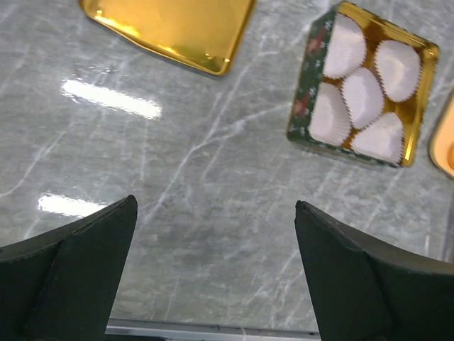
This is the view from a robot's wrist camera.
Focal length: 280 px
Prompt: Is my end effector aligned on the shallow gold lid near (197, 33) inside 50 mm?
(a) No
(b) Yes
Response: (b)

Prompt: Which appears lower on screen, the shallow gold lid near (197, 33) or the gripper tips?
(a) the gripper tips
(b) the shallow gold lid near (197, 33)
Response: (a)

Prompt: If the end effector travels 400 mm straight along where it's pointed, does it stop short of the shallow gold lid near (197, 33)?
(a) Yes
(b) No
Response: (b)

